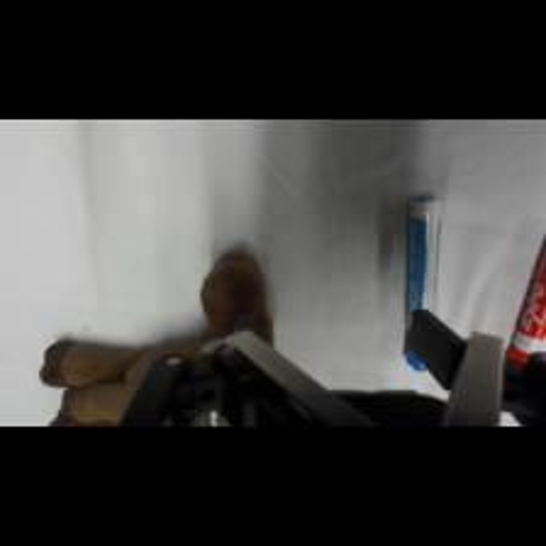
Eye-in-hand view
[request] How much distance separates the camera from the red pen at (x=532, y=313)?
Options: 0.314 meters | 0.207 meters | 0.475 meters | 0.137 meters
[reply] 0.207 meters
[request] what depth is the spot at pixel (x=296, y=274) at
Options: 0.394 meters | 0.722 meters | 0.215 meters | 0.117 meters
[reply] 0.215 meters
[request] Say the depth of the blue pen at (x=420, y=276).
Options: 0.319 meters | 0.201 meters
[reply] 0.201 meters
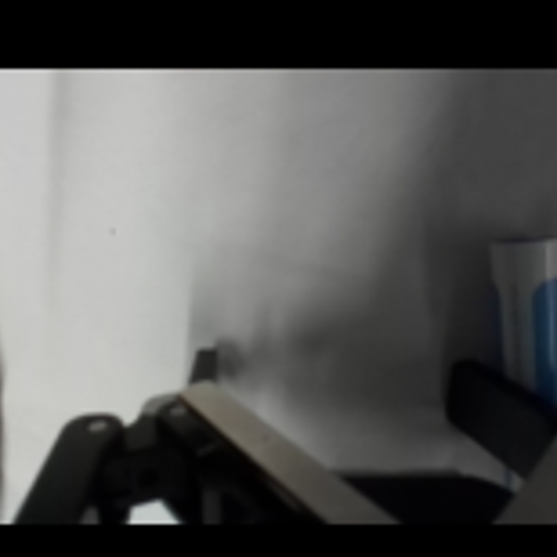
[request] How much distance separates the camera from the blue pen at (x=537, y=316)?
Options: 0.129 meters | 0.051 meters | 0.081 meters
[reply] 0.129 meters
[request] what depth is the spot at pixel (x=341, y=186) at
Options: 0.146 meters | 0.286 meters
[reply] 0.146 meters
[request] Say the depth of the spot at pixel (x=218, y=240).
Options: 0.053 meters | 0.155 meters | 0.091 meters
[reply] 0.155 meters
